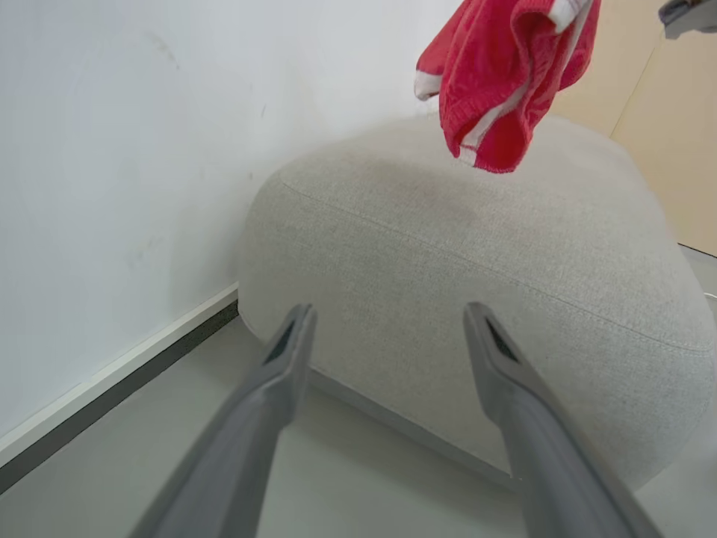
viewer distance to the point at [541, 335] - 13.0 in
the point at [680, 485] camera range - 20.9 in
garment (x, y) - [497, 74]
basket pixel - no basket in this image
